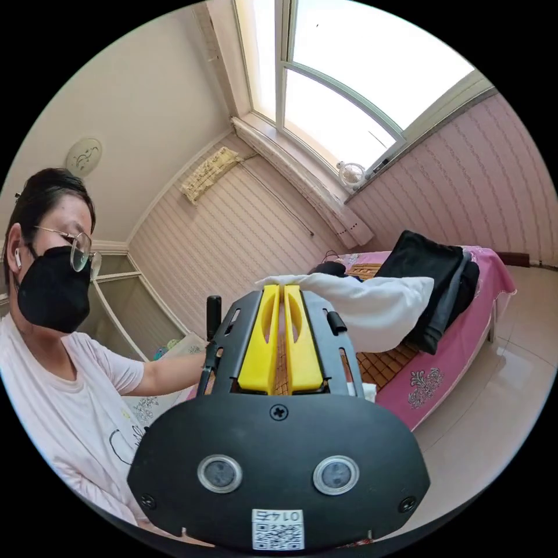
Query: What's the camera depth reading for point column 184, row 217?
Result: 2.14 m.
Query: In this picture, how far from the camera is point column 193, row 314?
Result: 2.32 m.
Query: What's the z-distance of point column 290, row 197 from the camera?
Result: 2.10 m.
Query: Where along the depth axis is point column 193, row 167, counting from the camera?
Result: 1.98 m.
